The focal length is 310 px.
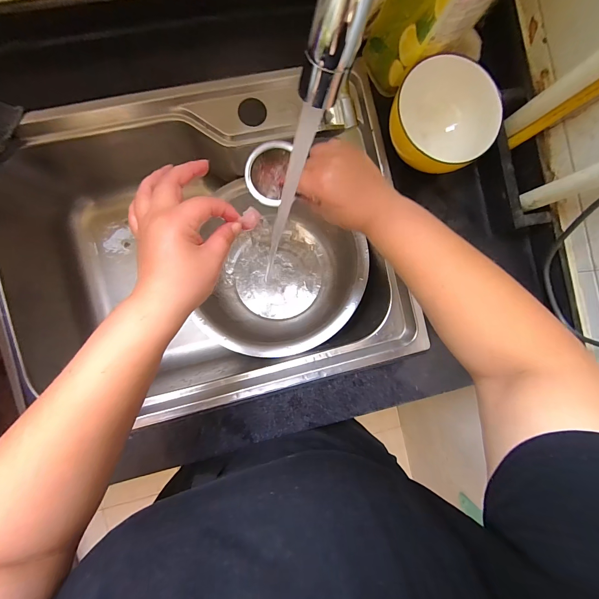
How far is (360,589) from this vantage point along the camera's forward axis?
169 mm

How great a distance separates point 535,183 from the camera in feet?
1.40

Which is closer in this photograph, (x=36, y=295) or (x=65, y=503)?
(x=65, y=503)

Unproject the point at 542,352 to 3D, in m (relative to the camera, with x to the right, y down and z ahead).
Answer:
(0.195, 0.042, 0.245)

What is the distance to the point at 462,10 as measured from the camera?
0.31m

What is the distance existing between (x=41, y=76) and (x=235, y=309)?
0.42 m

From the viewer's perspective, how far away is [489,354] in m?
0.27

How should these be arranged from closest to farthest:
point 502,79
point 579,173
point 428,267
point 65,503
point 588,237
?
point 65,503 < point 428,267 < point 579,173 < point 588,237 < point 502,79

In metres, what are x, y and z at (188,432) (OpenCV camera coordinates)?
(-0.148, 0.179, 0.410)

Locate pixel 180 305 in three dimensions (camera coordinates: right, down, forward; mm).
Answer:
(-95, 5, 245)

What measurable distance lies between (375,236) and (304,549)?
26.1 centimetres

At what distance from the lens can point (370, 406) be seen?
44.0cm

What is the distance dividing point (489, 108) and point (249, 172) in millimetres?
310

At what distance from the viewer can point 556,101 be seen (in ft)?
1.21

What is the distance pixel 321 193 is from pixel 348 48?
0.16 m

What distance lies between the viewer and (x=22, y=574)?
0.625ft

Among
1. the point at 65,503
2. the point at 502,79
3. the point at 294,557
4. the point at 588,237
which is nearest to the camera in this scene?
the point at 294,557

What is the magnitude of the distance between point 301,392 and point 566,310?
0.39 metres

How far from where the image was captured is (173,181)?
0.26 m

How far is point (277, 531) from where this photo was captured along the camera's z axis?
0.669 feet

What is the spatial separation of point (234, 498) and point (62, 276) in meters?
0.48

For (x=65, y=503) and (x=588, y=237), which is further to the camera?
(x=588, y=237)

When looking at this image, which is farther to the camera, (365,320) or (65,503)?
(365,320)
